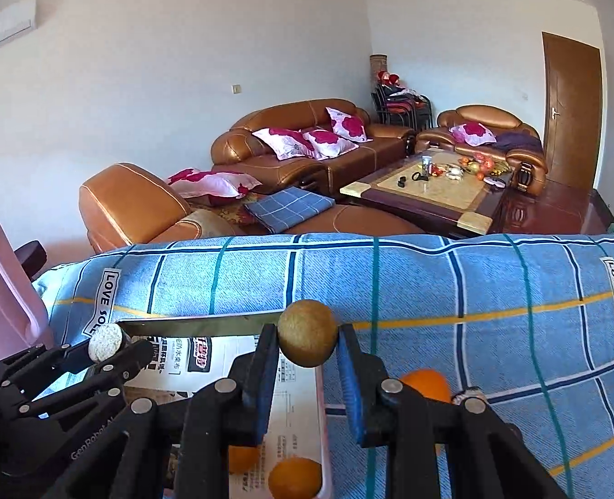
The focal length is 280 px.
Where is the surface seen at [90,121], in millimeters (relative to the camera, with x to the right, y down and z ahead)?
(-1577, -956, 1432)

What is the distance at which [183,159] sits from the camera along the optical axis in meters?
2.14

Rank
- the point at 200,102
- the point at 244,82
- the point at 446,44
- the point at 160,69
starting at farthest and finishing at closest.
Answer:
the point at 446,44 → the point at 244,82 → the point at 200,102 → the point at 160,69

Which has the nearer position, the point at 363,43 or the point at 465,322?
the point at 465,322

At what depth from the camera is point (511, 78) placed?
7.855ft

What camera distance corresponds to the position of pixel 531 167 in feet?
6.77

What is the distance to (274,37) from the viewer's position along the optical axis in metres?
2.30

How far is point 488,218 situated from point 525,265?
1055 mm

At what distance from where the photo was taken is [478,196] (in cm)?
125.3

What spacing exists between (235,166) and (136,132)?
876mm

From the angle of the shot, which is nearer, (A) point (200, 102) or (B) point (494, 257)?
(B) point (494, 257)

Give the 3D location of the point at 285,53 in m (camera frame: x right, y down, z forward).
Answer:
(-0.225, -2.109, 2.474)

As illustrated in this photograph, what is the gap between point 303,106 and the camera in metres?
2.62

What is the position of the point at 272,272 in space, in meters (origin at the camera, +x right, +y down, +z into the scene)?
(-0.033, 0.021, 0.265)

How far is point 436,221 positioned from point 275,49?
8.166 ft

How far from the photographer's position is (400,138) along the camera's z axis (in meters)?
2.79

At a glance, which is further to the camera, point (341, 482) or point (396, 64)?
point (396, 64)

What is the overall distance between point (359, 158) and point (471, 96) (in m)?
2.30

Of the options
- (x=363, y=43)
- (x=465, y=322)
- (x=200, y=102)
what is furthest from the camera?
(x=363, y=43)

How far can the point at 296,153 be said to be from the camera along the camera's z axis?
80.01 inches

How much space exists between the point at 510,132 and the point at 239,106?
295.9 cm

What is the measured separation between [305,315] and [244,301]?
0.521ft

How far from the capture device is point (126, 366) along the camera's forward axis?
0.431 feet
